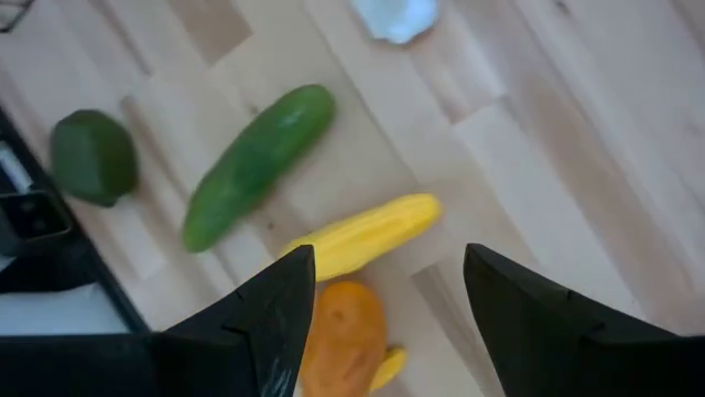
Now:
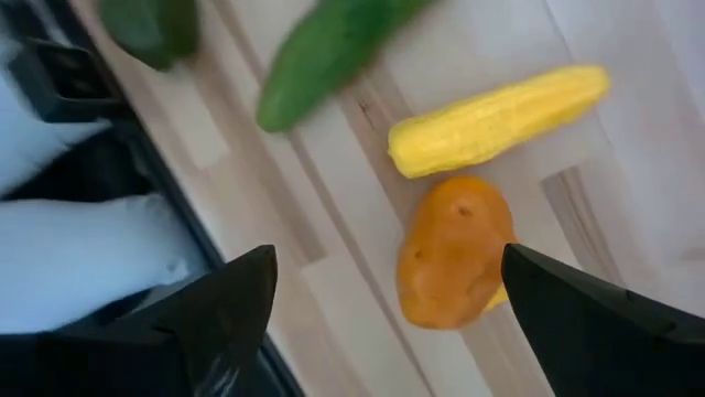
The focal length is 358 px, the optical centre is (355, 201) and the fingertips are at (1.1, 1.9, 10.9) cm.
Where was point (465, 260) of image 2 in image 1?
[342, 353]
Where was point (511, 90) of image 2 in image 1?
[368, 218]
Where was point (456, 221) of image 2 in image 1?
[333, 322]
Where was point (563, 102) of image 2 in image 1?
[407, 223]
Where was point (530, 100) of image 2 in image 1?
[383, 224]
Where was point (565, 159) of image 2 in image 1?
[425, 259]
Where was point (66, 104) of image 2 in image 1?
[25, 243]
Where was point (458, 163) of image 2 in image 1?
[334, 275]
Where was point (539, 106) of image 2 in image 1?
[390, 227]
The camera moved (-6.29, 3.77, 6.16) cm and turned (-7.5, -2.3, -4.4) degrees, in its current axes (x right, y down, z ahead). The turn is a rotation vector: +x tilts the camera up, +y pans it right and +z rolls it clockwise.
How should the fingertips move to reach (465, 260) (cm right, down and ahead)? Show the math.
Match in image 1: (342, 353)
Lens distortion: small
Without the rotation = (342, 353) rotated by (7.5, 2.3, 4.4) degrees = (347, 299)
Shift in x = 347 - 465 = -118 px
Pixels from centre = 347 - 355 = -8 px
Depth = (focal length · move right - pixels from centre · move ahead) / shift = (358 · (-6.29) - (-8) · 6.16) / (-118) = (-2251.82 - (-49.28)) / (-118) = -2202.54 / (-118) = 18.7 cm
Right of the camera = (x - centre x) · depth / focal length = (465 - 355) · 18.7 / 358 = 5.7 cm
Down from the camera = (y - centre y) · depth / focal length = (260 - 201) · 18.7 / 358 = 3.1 cm
Offset = (right, down, depth) - fingertips = (5.7, 3.1, 18.7) - (1.1, 1.9, 10.9) = (4.6, 1.2, 7.8) cm
Between the fingers? no
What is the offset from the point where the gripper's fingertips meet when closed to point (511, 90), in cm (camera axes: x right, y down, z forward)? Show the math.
Match in image 1: (368, 218)
Lens distortion: small
Without the rotation = (368, 218) rotated by (7.5, 2.3, 4.4) degrees = (383, 173)
Shift in x = 383 - 511 = -128 px
Pixels from centre = 383 - 355 = 28 px
Depth = (focal length · move right - pixels from centre · move ahead) / shift = (358 · (-6.29) - 28 · 6.16) / (-128) = (-2251.82 - 172.48) / (-128) = -2424.3 / (-128) = 18.9 cm
Right of the camera = (x - centre x) · depth / focal length = (511 - 355) · 18.9 / 358 = 8.2 cm
Down from the camera = (y - centre y) · depth / focal length = (90 - 201) · 18.9 / 358 = -5.9 cm
Offset = (right, down, depth) - fingertips = (8.2, -5.9, 18.9) - (1.1, 1.9, 10.9) = (7.1, -7.8, 8.0) cm
Between the fingers? no
